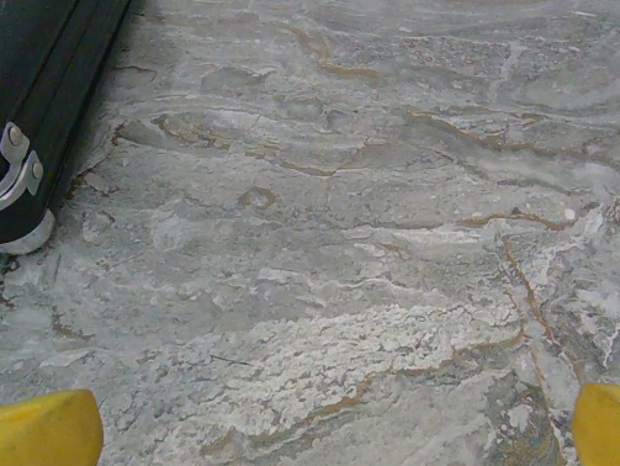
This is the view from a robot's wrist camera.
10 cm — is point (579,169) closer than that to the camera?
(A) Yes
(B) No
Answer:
B
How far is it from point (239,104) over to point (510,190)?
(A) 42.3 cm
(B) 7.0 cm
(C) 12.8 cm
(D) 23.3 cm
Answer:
C
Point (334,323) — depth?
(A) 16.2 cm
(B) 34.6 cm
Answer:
A
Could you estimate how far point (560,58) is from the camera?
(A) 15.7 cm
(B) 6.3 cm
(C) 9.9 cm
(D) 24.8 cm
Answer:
D
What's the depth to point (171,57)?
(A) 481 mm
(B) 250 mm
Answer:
B
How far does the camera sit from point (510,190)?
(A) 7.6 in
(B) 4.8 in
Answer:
A
